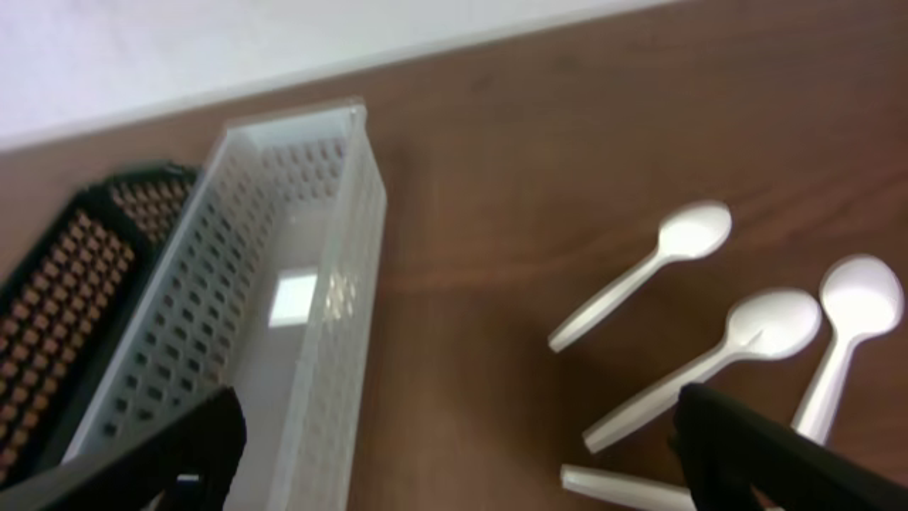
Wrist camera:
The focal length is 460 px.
Answer with one object name: which is farther from the gripper's fingertips, the white basket near (281,222) or the white handle near (619,290)? Return JSON.
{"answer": "white basket"}

To reach the white spoon near (861,298), does the white handle near (619,290) need to go left or right, judging by the image? Return JSON.
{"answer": "right"}

Hey, can you tell me whether the white basket near (281,222) is closer to the camera or farther from it than the white spoon near (861,298)? Return JSON.
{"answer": "farther"}

